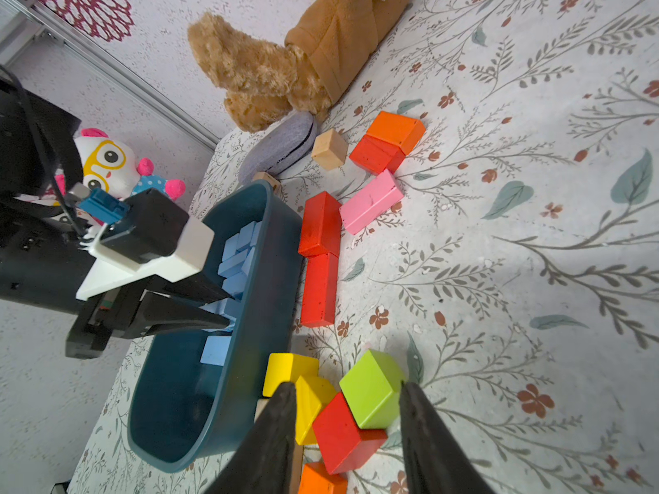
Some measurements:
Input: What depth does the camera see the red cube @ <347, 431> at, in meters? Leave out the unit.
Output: 0.166
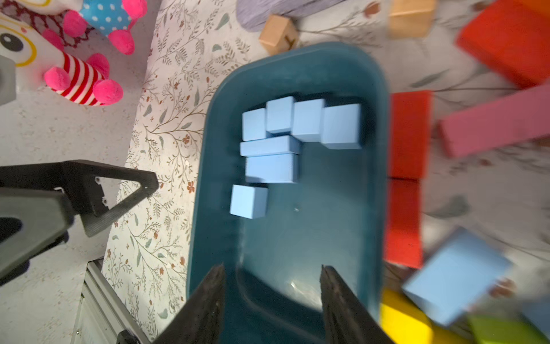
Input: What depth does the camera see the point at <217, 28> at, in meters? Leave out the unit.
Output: 0.310
